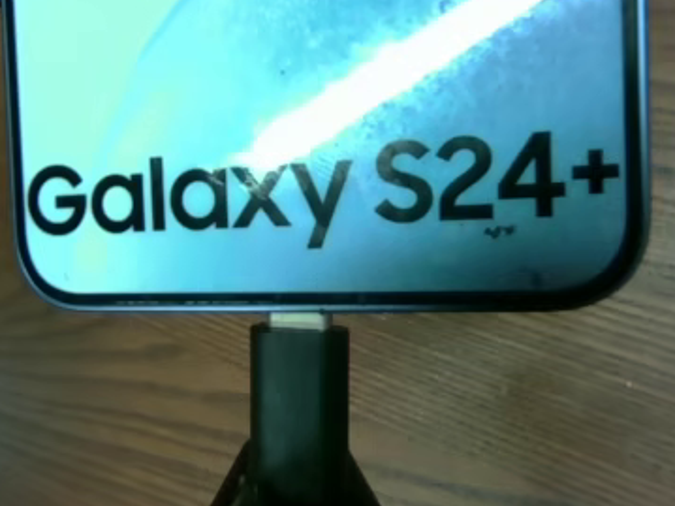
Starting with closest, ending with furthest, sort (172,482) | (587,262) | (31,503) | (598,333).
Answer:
(587,262), (598,333), (172,482), (31,503)

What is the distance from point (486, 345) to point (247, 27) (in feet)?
0.63

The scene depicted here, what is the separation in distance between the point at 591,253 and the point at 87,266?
58mm

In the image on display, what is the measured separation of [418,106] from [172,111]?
0.092 ft

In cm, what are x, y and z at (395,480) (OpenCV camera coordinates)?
(2.3, 9.0, 24.4)

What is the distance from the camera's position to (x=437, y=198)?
0.07 metres

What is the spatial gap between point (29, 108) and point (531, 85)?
58 mm

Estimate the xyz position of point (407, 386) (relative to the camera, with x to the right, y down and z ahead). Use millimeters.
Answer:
(28, 53, 247)

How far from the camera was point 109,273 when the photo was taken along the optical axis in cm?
7.3

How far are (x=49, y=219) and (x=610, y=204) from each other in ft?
0.21

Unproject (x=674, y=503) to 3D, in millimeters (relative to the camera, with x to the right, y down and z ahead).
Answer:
(112, 84, 208)

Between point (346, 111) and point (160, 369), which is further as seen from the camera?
point (160, 369)

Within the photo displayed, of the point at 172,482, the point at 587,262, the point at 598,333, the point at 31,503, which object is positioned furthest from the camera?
the point at 31,503

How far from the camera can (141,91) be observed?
0.07m

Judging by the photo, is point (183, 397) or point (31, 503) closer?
point (183, 397)

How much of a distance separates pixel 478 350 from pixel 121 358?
0.18 metres

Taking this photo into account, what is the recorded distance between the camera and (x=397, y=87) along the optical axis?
2.55 inches

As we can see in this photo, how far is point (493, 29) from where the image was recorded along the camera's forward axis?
0.206ft

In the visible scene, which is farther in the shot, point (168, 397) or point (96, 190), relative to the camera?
point (168, 397)

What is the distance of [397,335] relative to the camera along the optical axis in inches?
9.89

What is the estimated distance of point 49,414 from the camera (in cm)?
31.7

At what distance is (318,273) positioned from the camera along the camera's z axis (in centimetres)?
6.8

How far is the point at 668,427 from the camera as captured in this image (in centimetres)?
21.1
